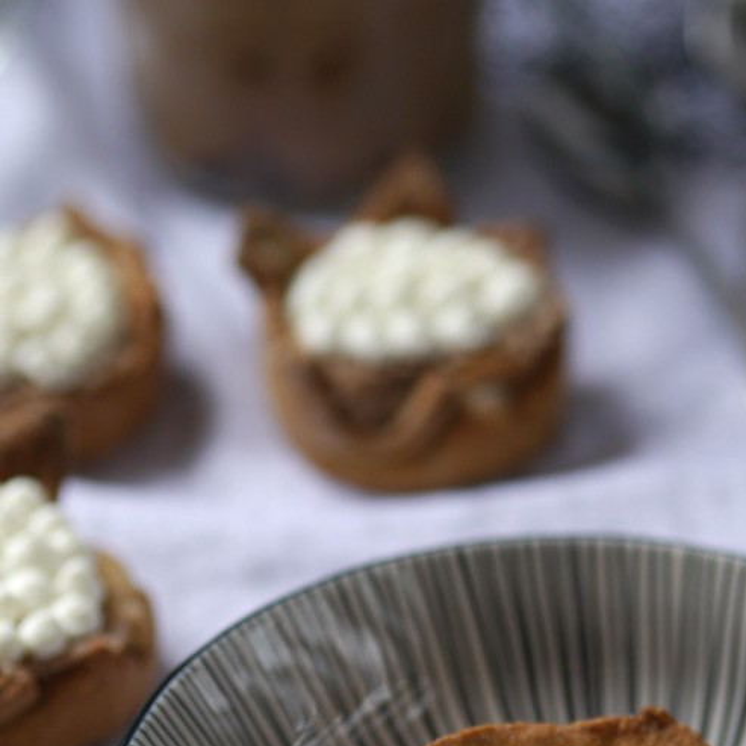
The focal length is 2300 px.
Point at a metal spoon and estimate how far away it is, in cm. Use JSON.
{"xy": [643, 195], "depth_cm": 61.0}
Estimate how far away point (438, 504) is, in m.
0.514
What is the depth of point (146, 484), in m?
0.536
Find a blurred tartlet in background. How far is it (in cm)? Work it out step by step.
Location: (409, 336)
Edges: (248, 212), (548, 442)
Size in pixels = √((548 − 248)² + (442 − 212)²) = 378 px
Real size ≈ 8.6 cm
Distance = focal length × real size ÷ size in pixels = 2300 × 8.6 ÷ 378 = 52.3 cm
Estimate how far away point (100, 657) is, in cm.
44.0
